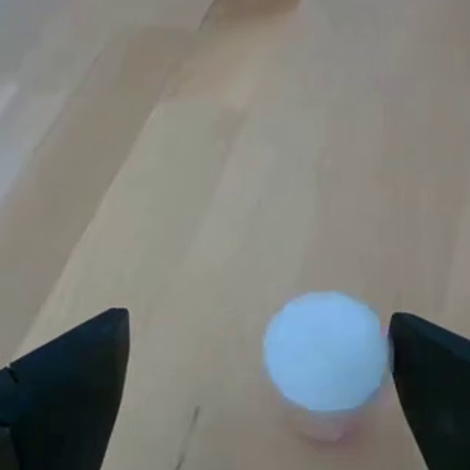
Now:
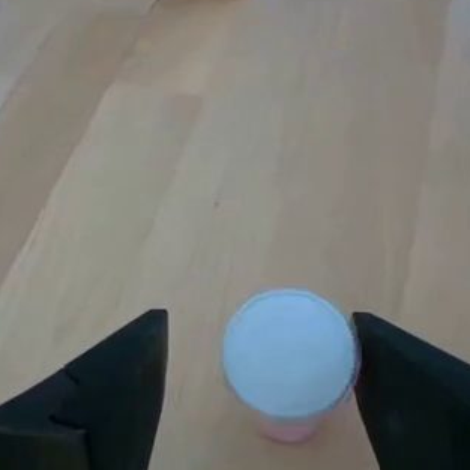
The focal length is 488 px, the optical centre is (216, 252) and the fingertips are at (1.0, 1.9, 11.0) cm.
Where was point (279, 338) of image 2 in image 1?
[316, 337]
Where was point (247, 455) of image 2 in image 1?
[284, 452]
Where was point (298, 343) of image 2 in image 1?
[335, 342]
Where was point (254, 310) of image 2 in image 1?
[291, 311]
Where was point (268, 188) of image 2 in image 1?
[306, 200]
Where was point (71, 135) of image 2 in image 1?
[119, 148]
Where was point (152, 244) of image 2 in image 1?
[192, 250]
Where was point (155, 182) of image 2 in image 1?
[197, 193]
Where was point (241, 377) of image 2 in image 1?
[282, 375]
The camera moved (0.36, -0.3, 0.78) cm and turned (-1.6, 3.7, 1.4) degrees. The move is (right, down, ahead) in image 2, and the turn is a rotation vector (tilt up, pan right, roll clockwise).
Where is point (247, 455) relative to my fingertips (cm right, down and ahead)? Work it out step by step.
In image 1: (284, 452)
Lens distortion: small
With the camera's turn undone = (284, 452) rotated by (1.6, -3.7, -1.4) degrees = (256, 434)
Disparity in y = 434 − 455 = -21 px
Pixels from centre = 434 − 252 = 182 px
Depth = (focal length × move down − pixels from centre × move ahead) ÷ disparity = (488 × (-0.3) − 182 × 0.78) ÷ (-21) = (-146.4 − 141.96) ÷ (-21) = -288.36 ÷ (-21) = 13.7 cm
Right of the camera = (x − centre x) × depth ÷ focal length = (247 − 216) × 13.7 ÷ 488 = 0.9 cm
Down from the camera = (y − centre y) × depth ÷ focal length = (455 − 252) × 13.7 ÷ 488 = 5.7 cm
From the fingertips = (right, down, depth) − fingertips = (0.9, 5.7, 13.7) − (1.0, 1.9, 11.0) = (-0.1, 3.8, 2.7) cm
Between the fingers? no
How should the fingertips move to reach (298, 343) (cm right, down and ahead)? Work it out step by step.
In image 1: (335, 342)
Lens distortion: small
With the camera's turn undone = (335, 342) rotated by (1.6, -3.7, -1.4) degrees = (304, 324)
Disparity in y = 324 − 343 = -19 px
Pixels from centre = 324 − 252 = 72 px
Depth = (focal length × move down − pixels from centre × move ahead) ÷ disparity = (488 × (-0.3) − 72 × 0.78) ÷ (-19) = (-146.4 − 56.16) ÷ (-19) = -202.56 ÷ (-19) = 10.7 cm
Right of the camera = (x − centre x) × depth ÷ focal length = (298 − 216) × 10.7 ÷ 488 = 1.8 cm
Down from the camera = (y − centre y) × depth ÷ focal length = (343 − 252) × 10.7 ÷ 488 = 2.0 cm
From the fingertips = (right, down, depth) − fingertips = (1.8, 2.0, 10.7) − (1.0, 1.9, 11.0) = (0.8, 0.1, -0.3) cm
Between the fingers? yes
